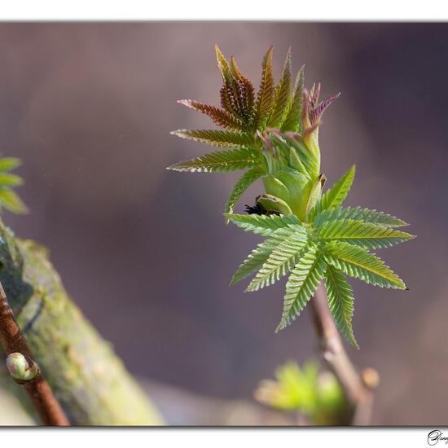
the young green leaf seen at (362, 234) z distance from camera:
18.9 cm
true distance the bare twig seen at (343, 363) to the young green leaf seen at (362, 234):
4.3 cm
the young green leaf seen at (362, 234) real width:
0.6 cm
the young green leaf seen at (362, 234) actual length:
2.4 cm
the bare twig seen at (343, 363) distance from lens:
21.2 cm
